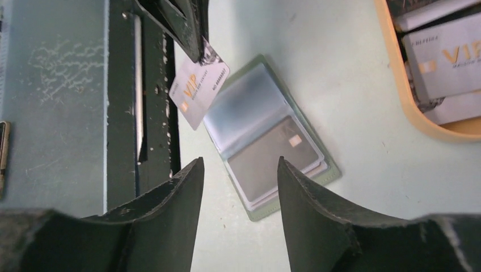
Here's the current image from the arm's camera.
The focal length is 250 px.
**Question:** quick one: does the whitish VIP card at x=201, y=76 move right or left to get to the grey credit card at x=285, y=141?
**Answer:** Right

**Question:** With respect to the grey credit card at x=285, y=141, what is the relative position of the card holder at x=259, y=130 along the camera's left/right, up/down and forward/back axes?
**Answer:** Left 2.5 centimetres, then up 1.2 centimetres, then forward 1.4 centimetres

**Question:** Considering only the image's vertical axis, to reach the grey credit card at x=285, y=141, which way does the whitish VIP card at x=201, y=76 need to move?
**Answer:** Down

